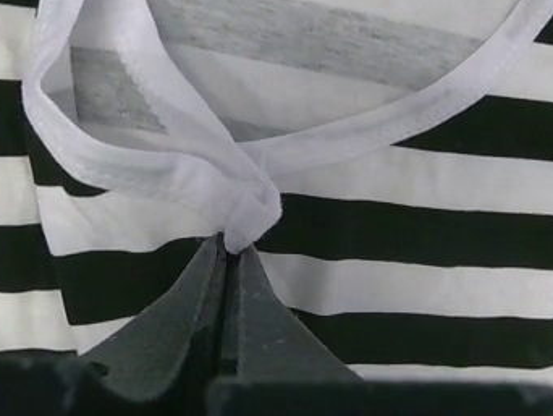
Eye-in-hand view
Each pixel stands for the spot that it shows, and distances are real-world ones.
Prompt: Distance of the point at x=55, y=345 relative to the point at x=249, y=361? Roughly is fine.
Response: It's about 0.13 m.

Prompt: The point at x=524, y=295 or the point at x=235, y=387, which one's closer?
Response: The nearer one is the point at x=235, y=387.

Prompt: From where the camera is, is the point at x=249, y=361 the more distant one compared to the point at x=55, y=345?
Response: Nope.

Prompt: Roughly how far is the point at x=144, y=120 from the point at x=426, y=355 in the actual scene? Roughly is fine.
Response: It comes to 0.13 m.

